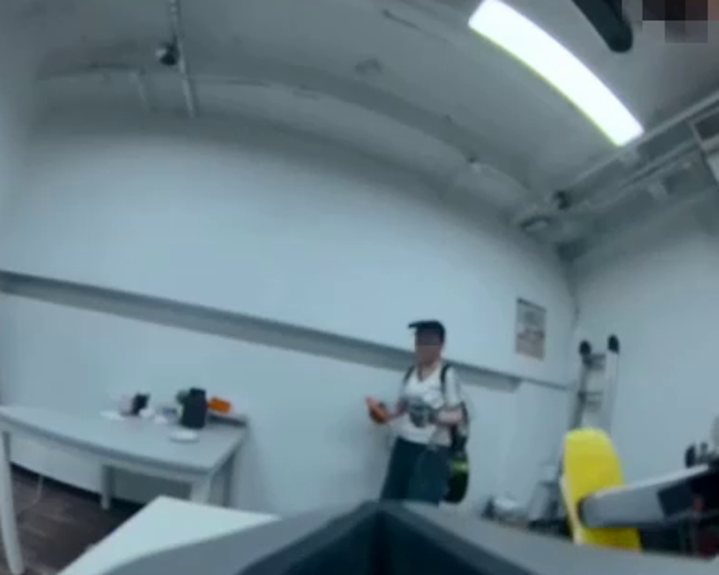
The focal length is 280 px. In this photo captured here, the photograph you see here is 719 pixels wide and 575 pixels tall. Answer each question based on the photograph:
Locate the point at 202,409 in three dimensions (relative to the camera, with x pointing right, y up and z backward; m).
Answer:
(-0.871, -0.620, -1.336)

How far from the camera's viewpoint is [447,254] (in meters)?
2.408

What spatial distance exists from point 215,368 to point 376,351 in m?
1.140

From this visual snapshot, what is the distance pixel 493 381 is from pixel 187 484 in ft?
8.381

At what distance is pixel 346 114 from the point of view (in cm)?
218.1

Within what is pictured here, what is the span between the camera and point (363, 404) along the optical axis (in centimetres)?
190.1

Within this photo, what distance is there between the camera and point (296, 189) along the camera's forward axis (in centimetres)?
219.7

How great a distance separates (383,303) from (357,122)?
4.819ft

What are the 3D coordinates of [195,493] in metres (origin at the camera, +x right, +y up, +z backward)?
(-0.577, -0.650, -0.710)

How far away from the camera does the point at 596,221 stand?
8.279 feet

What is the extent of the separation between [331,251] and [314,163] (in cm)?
79.5

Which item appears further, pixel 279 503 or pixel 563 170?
pixel 563 170

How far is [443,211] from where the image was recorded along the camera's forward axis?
2.545m

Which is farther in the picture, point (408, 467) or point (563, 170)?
point (563, 170)

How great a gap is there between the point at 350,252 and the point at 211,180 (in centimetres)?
117.8

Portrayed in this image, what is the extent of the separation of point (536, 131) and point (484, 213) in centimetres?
90.0

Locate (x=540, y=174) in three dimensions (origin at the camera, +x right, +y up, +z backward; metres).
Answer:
(1.681, 1.170, -2.442)

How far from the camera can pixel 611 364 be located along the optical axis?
1981 millimetres

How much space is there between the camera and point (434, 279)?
2.290 metres

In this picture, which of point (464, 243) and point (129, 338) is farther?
point (464, 243)

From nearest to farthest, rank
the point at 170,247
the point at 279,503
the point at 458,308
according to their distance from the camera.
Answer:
the point at 279,503 < the point at 170,247 < the point at 458,308

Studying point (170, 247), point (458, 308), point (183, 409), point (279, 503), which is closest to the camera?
point (183, 409)

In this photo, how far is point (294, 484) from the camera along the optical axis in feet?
5.232
